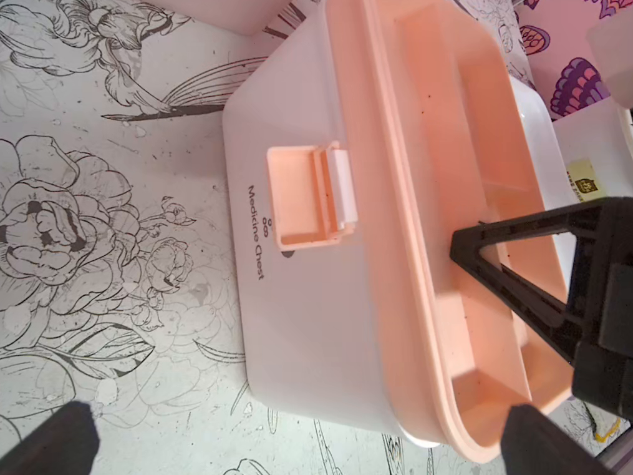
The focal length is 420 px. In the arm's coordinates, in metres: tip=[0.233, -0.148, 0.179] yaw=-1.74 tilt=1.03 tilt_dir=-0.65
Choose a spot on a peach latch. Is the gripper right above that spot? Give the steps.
Peach latch: pixel (315, 216)
Where the gripper would land: (103, 401)
Gap right in the picture ≈ 0.046 m
Gap up in the picture ≈ 0.072 m
Picture right, in the arm's axes = (cos(yaw), sin(yaw)) = (cos(-1.74), sin(-1.74)) = (-0.168, -0.986)
Picture up, in the arm's axes = (-sin(yaw), cos(yaw)) = (0.986, -0.168)
Move = gap right × picture right + gap up × picture up = 0.046 × (-0.168, -0.986) + 0.072 × (0.986, -0.168) = (0.063, -0.057) m
Goal = tip + move = (0.233, -0.148) + (0.063, -0.057) = (0.296, -0.205) m
Length of the move = √(0.063² + (-0.057)²) = 0.085 m
Lined up (within 0.02 m)? 0.085 ≥ 0.02, so no
